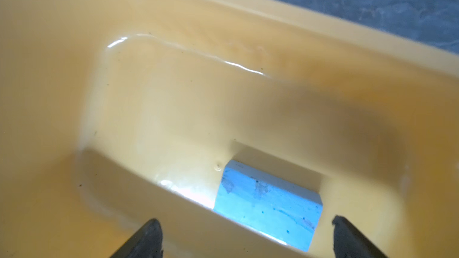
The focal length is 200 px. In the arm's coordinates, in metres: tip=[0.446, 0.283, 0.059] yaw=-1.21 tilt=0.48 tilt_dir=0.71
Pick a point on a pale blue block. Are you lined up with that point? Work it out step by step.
Pale blue block: pixel (259, 200)
Where the gripper would land: (255, 203)
Offset right in the picture ≈ 0.003 m
Offset up in the picture ≈ 0.002 m
Picture right, in the arm's axes = (cos(yaw), sin(yaw)) = (cos(-1.21), sin(-1.21)) = (0.353, -0.936)
Picture up, in the arm's axes = (-sin(yaw), cos(yaw)) = (0.936, 0.353)
Move = offset right × picture right + offset up × picture up = 0.003 × (0.353, -0.936) + 0.002 × (0.936, 0.353) = (0.003, -0.002) m
New position = tip + move = (0.446, 0.283) + (0.003, -0.002) = (0.449, 0.281) m
Length of the move = √(0.003² + (-0.002)²) = 0.004 m
Lined up (within 0.02 m)? 0.004 < 0.02, so yes
